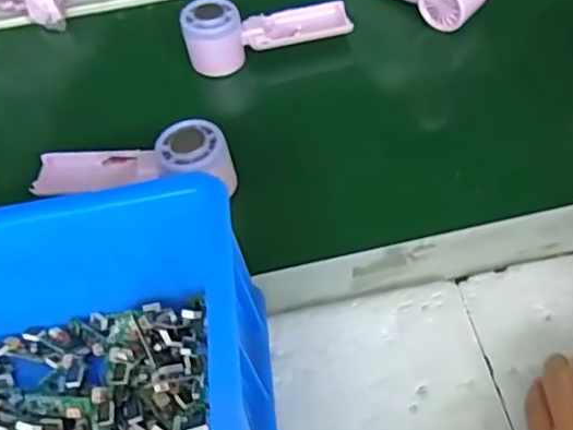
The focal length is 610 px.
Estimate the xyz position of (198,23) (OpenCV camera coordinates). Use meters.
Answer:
(-0.081, -0.179, 0.593)

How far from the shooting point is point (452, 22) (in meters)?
0.615

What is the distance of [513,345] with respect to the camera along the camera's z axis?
402mm

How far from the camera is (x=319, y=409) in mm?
385

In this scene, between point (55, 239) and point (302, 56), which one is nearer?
point (55, 239)

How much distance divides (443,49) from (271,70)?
0.186 m

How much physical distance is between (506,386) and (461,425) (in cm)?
4.2

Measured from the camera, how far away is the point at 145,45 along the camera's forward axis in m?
0.835

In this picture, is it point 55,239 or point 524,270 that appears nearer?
point 55,239

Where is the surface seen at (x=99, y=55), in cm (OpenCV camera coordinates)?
(-24.1, -20.7, 83.1)

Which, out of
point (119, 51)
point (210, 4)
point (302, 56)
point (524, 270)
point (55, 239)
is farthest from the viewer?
point (119, 51)

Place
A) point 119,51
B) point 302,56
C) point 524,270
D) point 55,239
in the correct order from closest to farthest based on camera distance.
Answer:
point 55,239
point 524,270
point 302,56
point 119,51

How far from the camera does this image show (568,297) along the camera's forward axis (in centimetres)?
41.4

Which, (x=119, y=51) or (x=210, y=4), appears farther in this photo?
(x=119, y=51)

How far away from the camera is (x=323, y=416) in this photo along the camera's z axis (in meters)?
0.383

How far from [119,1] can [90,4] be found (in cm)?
3.2

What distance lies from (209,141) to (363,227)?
0.461 meters

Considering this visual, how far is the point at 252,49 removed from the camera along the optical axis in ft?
2.060

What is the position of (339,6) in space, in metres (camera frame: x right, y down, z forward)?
(0.058, -0.215, 0.639)

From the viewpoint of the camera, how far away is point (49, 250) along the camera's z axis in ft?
1.261

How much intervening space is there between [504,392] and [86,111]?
0.690 meters

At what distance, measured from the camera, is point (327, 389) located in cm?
39.4

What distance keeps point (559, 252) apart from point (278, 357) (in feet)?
0.737
